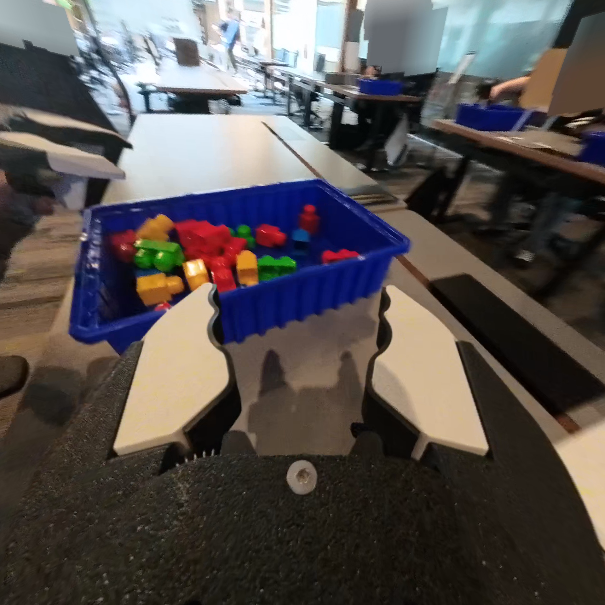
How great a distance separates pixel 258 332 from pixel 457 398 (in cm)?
30.9

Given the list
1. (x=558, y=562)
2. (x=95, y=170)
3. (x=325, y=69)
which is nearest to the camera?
(x=558, y=562)

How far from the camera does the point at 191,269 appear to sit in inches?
15.53

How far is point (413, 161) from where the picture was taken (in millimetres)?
3637

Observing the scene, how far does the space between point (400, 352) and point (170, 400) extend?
0.069 meters

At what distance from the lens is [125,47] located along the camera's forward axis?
385.2cm

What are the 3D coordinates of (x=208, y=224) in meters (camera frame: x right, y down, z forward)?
(-0.167, -0.140, 0.454)

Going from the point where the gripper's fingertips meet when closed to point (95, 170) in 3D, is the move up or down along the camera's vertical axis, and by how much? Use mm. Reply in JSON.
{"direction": "up", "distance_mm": 117}

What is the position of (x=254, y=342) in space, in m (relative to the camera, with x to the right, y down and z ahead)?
(-0.067, 0.056, 0.354)

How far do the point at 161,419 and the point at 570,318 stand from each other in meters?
2.217

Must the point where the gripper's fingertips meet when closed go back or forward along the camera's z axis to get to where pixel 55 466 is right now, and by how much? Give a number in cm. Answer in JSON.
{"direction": "back", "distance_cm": 8.9}

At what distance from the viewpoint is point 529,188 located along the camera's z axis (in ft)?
5.518

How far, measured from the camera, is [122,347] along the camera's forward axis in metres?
0.266

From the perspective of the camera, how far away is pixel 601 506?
0.242 m

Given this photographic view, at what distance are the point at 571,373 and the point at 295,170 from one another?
2.729 ft

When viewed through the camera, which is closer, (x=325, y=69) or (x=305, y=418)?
(x=305, y=418)

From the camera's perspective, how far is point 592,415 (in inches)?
12.22

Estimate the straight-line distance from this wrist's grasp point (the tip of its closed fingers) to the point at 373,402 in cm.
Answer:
8.5

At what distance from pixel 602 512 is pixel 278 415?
0.321 meters

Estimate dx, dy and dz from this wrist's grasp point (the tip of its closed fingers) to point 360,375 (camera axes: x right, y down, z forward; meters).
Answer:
(0.075, 0.105, 0.187)

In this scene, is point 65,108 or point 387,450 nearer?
point 387,450

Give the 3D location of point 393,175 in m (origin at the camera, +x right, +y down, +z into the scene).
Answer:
(1.137, -1.590, 3.174)

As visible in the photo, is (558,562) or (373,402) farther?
(373,402)

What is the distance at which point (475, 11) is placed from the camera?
3493 millimetres

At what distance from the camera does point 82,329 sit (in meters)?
0.229

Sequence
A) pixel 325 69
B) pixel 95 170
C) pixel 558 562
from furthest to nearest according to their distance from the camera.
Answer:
pixel 325 69, pixel 95 170, pixel 558 562

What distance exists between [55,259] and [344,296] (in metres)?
2.009
